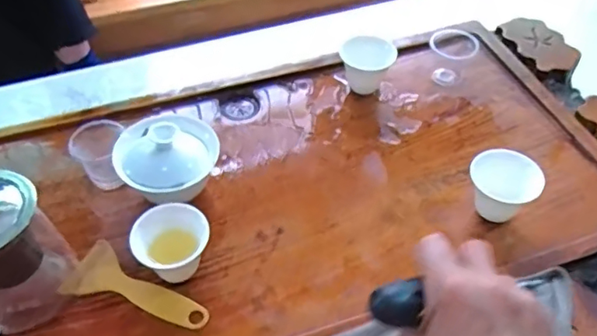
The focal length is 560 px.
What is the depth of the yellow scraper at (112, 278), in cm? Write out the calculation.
Endpoints: (67, 276), (210, 315)
True size ≈ 11.9 cm
Size in pixels = √((210 - 67)² + (315 - 276)²) = 148 px
Distance from the camera = focal length × true size / size in pixels = 560 × 11.9 / 148 = 45.0 cm
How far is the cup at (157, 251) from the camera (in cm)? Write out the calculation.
Endpoints: (128, 239), (209, 239)
True size ≈ 6.4 cm
Size in pixels = 209 - 128 = 81 px
Distance from the camera = focal length × true size / size in pixels = 560 × 6.4 / 81 = 44.2 cm
